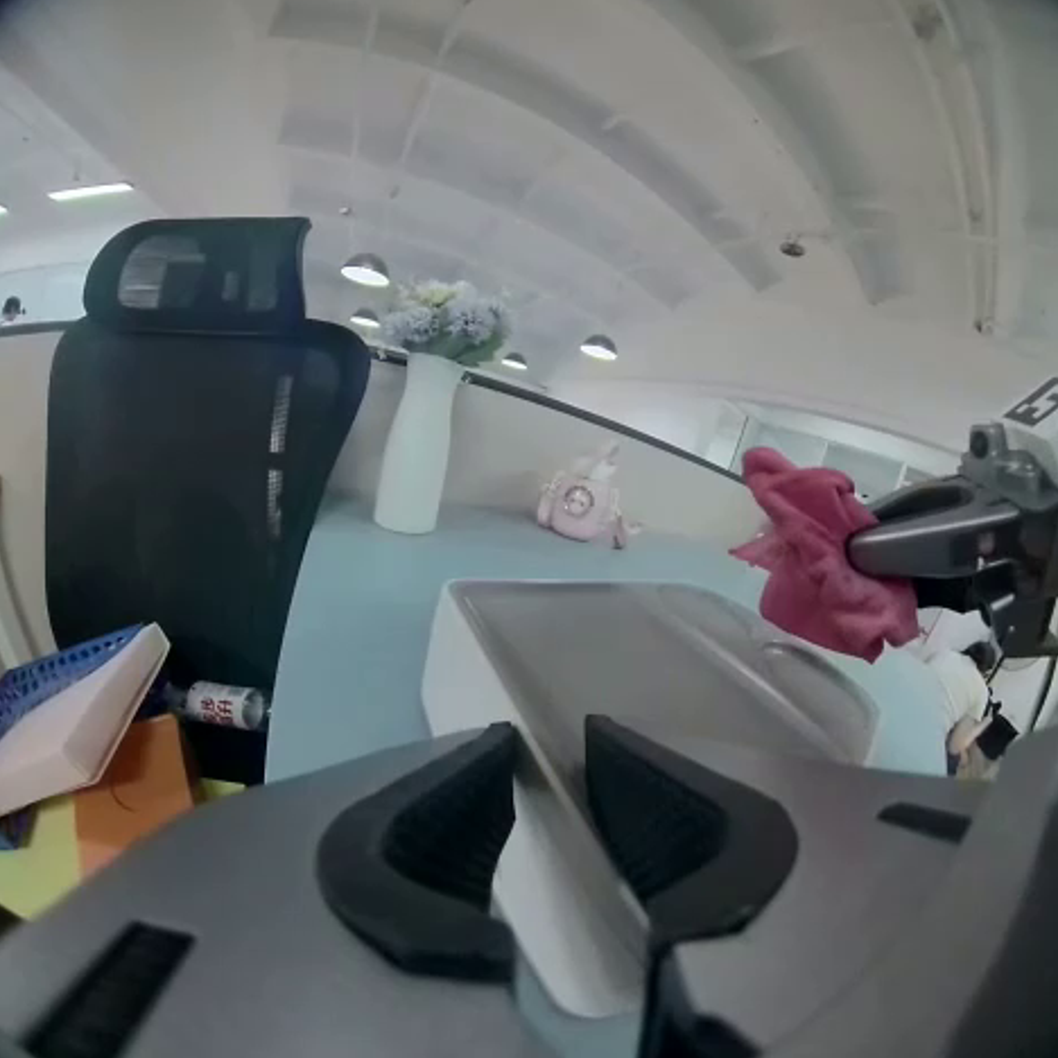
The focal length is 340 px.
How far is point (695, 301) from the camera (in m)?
3.609
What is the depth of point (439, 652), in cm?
15.9
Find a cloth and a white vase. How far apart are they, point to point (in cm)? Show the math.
Cloth: at (817, 597), depth ~ 17.3 cm
White vase: at (414, 460), depth ~ 43.2 cm
Gap across the image ~ 36.7 cm
Depth gap = 43.2 - 17.3 = 25.9 cm
Straight-line distance = sqrt(gap across the image**2 + depth gap**2) = sqrt(36.7**2 + 25.9**2) = 44.9 cm
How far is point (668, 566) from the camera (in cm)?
67.9
